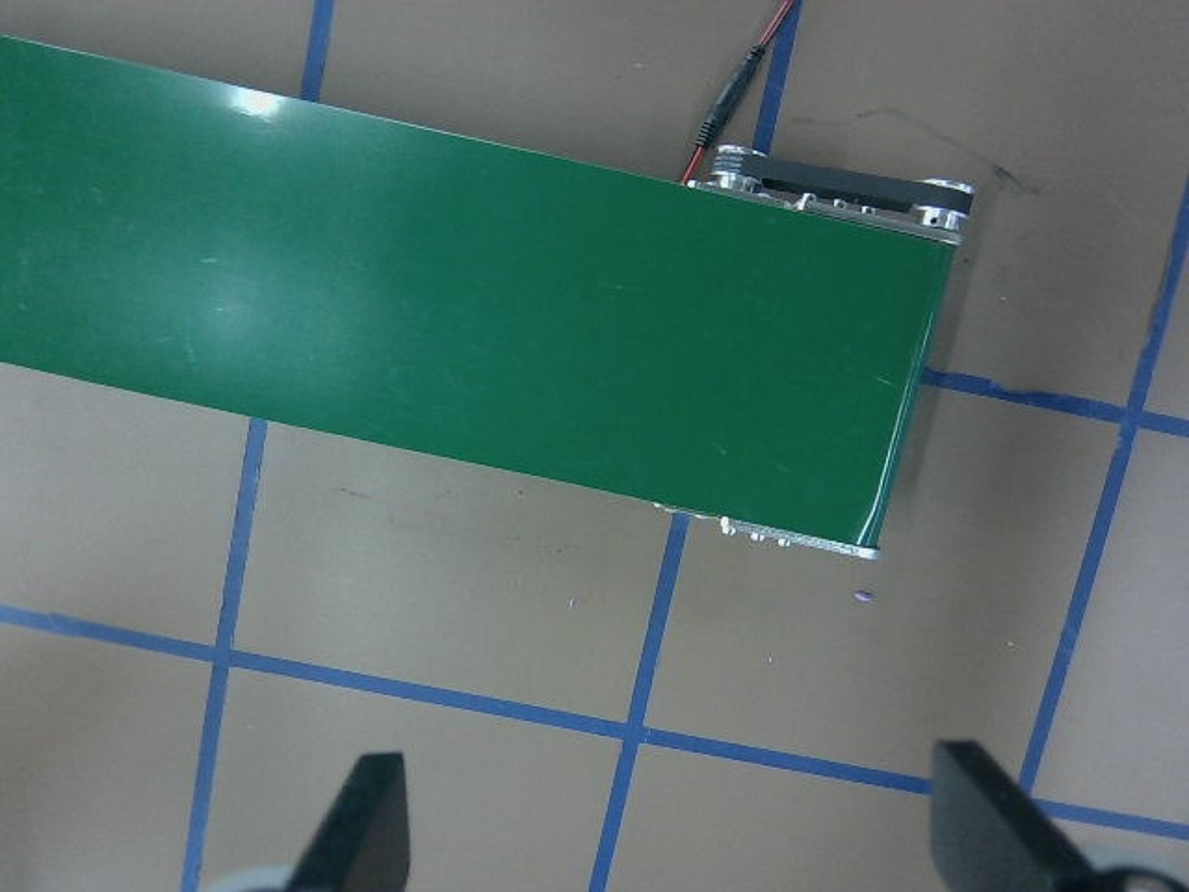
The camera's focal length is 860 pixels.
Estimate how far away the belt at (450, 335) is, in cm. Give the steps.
Real size ≈ 14.6 cm
Edge pixels: (432, 453), (482, 141)
Apparent size = √((482 − 432)² + (453 − 141)²) = 316 px
Distance = focal length × real size / apparent size = 860 × 14.6 / 316 = 39.7 cm
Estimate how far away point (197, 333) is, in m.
0.405
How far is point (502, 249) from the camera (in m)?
0.400
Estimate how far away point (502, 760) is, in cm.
50.9
